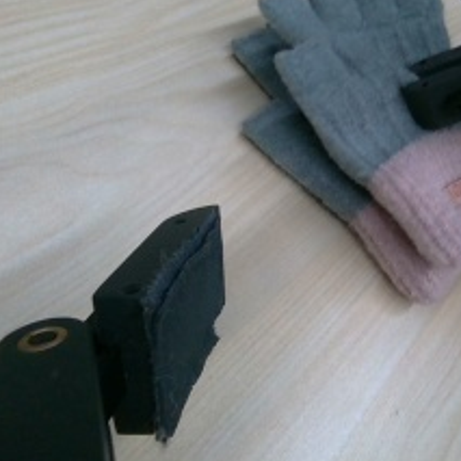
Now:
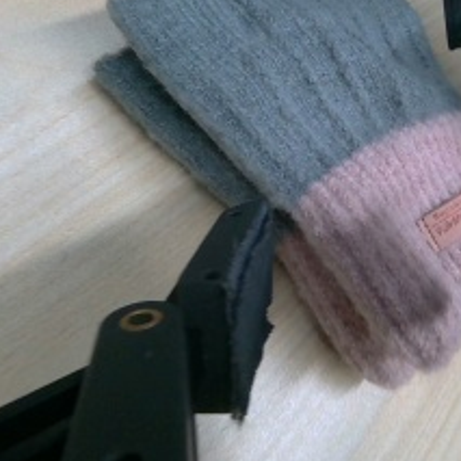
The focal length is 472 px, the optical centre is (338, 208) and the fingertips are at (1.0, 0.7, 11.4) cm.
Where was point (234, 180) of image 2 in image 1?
[328, 177]
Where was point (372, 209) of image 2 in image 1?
[416, 178]
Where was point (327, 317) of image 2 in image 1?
[387, 259]
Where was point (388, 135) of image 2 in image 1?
[424, 136]
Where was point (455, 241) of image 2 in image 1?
out of view
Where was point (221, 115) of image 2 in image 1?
[332, 129]
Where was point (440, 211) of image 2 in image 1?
[458, 183]
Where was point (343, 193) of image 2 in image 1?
[398, 168]
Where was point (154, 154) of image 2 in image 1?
[276, 173]
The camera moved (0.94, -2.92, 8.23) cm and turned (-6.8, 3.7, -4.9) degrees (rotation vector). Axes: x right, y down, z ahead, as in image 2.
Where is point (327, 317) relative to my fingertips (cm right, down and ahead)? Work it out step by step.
Match in image 1: (387, 259)
Lens distortion: small
Without the rotation = (387, 259) rotated by (6.8, -3.7, 4.9) degrees = (354, 205)
Parallax in y = 205 − 317 = -112 px
Pixels from centre = 205 − 208 = -3 px
Depth = (focal length × move down − pixels from centre × move ahead) ÷ parallax = (472 × (-2.92) − (-3) × 8.23) ÷ (-112) = (-1378.24 − (-24.69)) ÷ (-112) = -1353.55 ÷ (-112) = 12.1 cm
Right of the camera = (x − centre x) × depth ÷ focal length = (327 − 338) × 12.1 ÷ 472 = -0.3 cm
Down from the camera = (y − centre y) × depth ÷ focal length = (317 − 208) × 12.1 ÷ 472 = 2.8 cm
Offset = (right, down, depth) − fingertips = (-0.3, 2.8, 12.1) − (1.0, 0.7, 11.4) = (-1.3, 2.1, 0.7) cm
Between the fingers? no
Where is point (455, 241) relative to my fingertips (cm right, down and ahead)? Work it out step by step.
Match in image 1: out of view, so can't triangulate
Estimated depth ≈ 15.0 cm
Right of the camera = (x − centre x) × depth ÷ focal length = (455 − 338) × 15.0 ÷ 472 = 3.7 cm
Down from the camera = (y − centre y) × depth ÷ focal length = (241 − 208) × 15.0 ÷ 472 = 1.0 cm
Offset = (right, down, depth) − fingertips = (3.7, 1.0, 15.0) − (1.0, 0.7, 11.4) = (2.7, 0.3, 3.6) cm
Between the fingers? no
